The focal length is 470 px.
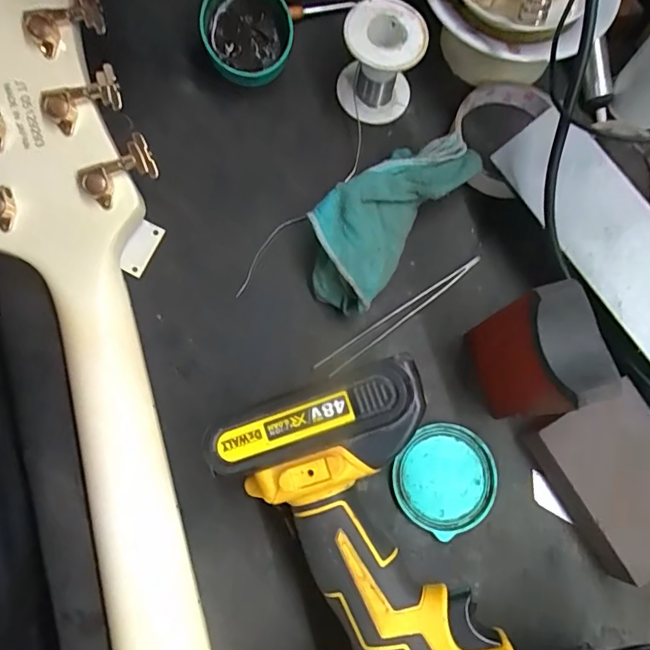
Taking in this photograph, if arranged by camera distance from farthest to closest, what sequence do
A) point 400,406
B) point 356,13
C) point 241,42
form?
1. point 241,42
2. point 356,13
3. point 400,406

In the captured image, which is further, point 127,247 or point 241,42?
point 241,42

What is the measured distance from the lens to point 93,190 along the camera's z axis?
286mm

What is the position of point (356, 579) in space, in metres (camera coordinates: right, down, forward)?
(0.015, 0.121, 0.222)

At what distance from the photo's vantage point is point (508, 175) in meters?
0.294

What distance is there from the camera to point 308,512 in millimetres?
233

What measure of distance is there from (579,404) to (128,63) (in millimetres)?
365

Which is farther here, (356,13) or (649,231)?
(356,13)

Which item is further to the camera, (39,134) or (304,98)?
(304,98)

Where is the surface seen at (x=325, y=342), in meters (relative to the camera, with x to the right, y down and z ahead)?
(0.001, 0.011, 0.305)

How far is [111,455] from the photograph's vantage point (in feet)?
0.899

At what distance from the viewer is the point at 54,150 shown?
0.292 meters

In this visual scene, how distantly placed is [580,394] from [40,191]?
12.50 inches

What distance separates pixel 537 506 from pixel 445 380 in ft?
0.316

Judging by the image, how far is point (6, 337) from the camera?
325mm

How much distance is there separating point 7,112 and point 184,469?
23.5 cm

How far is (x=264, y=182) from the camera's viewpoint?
1.090 ft

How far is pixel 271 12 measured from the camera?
0.335 metres

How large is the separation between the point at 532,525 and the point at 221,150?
1.070 ft

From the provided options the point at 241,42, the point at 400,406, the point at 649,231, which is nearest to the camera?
the point at 400,406

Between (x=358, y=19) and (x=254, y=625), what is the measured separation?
0.371 metres

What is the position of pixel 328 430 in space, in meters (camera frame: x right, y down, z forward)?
(0.002, 0.048, 0.216)

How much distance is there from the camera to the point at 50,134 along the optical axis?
0.960ft
